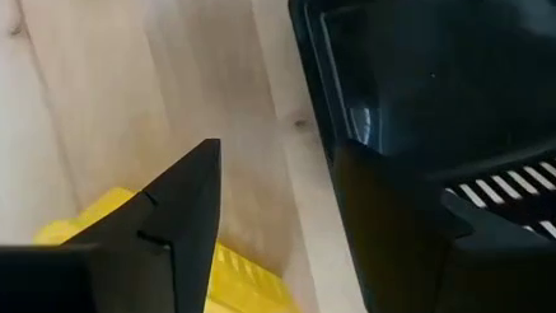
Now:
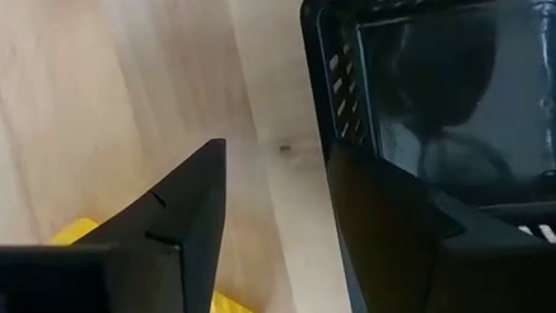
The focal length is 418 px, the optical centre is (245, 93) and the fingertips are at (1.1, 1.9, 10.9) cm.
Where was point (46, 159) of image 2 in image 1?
[83, 134]
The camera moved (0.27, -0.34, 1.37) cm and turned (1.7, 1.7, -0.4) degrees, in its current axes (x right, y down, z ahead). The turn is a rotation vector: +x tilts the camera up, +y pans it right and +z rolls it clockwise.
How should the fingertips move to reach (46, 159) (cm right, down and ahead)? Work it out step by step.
Same point in image 1: (83, 134)
Lens distortion: small
Corrected for the turn = (83, 134) rotated by (-1.7, -1.7, 0.4) degrees = (68, 146)
Shift in x = 68 - 46 = 22 px
Pixels from centre = 68 - 245 = -177 px
Depth = (focal length * move right - pixels from centre * move ahead) / shift = (418 * 0.27 - (-177) * 1.37) / 22 = (112.86 - (-242.49)) / 22 = 355.35 / 22 = 16.2 cm
Right of the camera = (x - centre x) * depth / focal length = (46 - 245) * 16.2 / 418 = -7.7 cm
Down from the camera = (y - centre y) * depth / focal length = (159 - 93) * 16.2 / 418 = 2.6 cm
From the fingertips = (right, down, depth) - fingertips = (-7.7, 2.6, 16.2) - (1.1, 1.9, 10.9) = (-8.8, 0.7, 5.3) cm
Would the fingertips close on that exact spot? no
